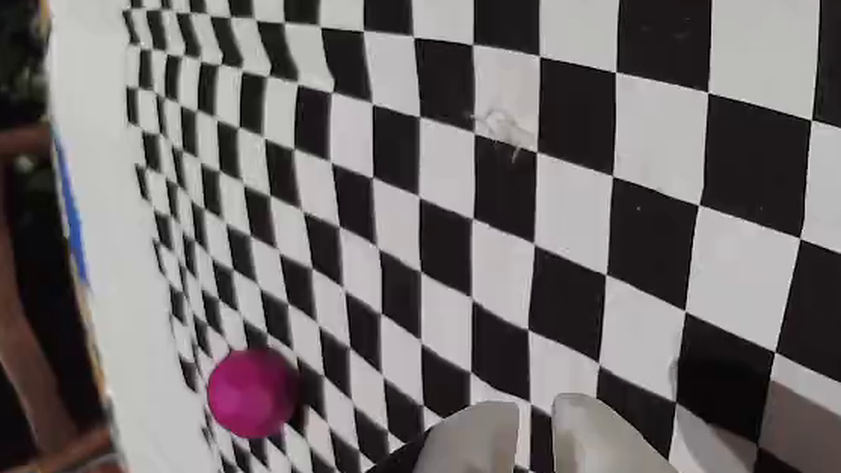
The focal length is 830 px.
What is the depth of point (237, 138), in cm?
27.2
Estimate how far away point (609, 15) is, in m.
0.141
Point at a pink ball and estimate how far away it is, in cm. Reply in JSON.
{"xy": [251, 390], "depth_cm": 27.8}
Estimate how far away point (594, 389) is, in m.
0.171
